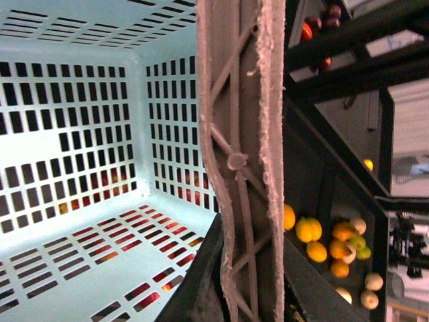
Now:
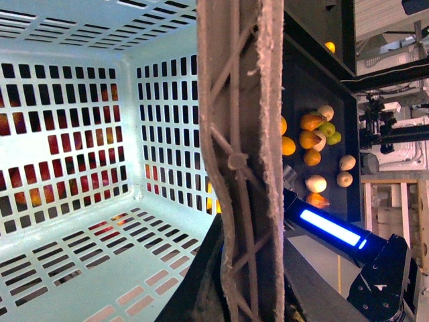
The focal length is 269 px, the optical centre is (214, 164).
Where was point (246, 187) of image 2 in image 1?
moved
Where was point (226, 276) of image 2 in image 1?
moved
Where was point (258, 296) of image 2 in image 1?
on the gripper
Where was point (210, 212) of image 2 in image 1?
hidden
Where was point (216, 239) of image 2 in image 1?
on the gripper
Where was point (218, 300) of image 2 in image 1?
on the gripper
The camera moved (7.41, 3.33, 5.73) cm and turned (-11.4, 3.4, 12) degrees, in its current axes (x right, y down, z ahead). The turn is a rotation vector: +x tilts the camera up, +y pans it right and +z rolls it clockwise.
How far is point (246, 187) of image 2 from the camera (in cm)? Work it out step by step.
Match in image 1: it moved, so can't triangulate
Depth by eye ≈ 7.0 cm
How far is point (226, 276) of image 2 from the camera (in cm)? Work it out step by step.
Match in image 1: it moved, so can't triangulate
Depth by eye ≈ 6.8 cm
